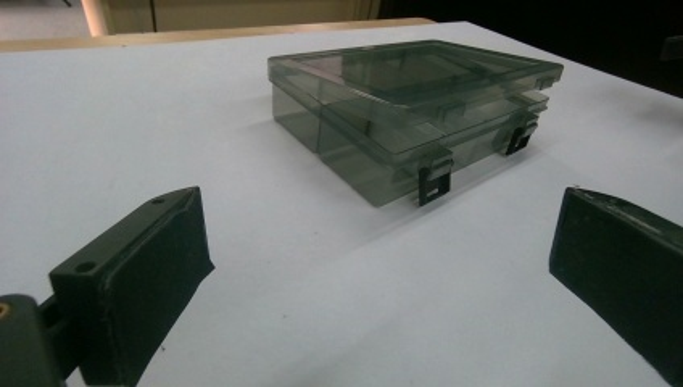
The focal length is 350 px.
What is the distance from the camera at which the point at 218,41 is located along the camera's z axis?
1.330 feet

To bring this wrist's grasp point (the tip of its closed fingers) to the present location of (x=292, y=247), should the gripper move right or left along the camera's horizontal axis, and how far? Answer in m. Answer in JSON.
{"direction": "left", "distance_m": 0.036}

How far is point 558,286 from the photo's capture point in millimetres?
195

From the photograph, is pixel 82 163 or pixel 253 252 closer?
pixel 253 252

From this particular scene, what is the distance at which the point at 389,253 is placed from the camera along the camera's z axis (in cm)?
19.3

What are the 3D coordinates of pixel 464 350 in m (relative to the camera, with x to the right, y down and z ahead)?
(0.055, 0.070, 0.156)

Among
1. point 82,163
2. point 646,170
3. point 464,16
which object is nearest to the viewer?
point 82,163

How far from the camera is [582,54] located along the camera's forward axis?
39.15 inches

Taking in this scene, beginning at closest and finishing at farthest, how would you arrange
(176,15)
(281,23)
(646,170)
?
1. (646,170)
2. (176,15)
3. (281,23)

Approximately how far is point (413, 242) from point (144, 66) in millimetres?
296

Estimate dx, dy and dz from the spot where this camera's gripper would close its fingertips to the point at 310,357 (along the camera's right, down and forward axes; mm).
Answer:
(-23, 65, 32)

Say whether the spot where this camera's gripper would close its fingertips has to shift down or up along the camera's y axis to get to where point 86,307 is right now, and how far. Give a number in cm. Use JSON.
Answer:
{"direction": "down", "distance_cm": 1.7}

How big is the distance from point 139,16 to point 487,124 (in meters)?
1.545

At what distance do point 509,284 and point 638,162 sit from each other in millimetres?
246

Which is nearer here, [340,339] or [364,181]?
[340,339]

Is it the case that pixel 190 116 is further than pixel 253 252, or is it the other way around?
pixel 190 116

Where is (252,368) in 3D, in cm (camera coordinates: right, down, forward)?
(-3.5, 6.9, 13.7)

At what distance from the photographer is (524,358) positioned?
6.18 inches

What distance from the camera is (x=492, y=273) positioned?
19.4 centimetres

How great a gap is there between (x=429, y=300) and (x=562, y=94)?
0.394 metres

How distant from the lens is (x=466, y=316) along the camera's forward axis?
0.170m

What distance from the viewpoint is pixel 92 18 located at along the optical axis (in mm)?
1481

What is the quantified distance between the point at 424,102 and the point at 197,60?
261mm

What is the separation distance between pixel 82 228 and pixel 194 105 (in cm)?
14.0

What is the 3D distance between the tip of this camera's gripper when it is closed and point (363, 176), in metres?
0.106

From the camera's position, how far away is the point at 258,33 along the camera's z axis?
51.0 cm

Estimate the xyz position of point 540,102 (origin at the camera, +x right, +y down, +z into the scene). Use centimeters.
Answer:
(16.2, -7.5, 28.3)
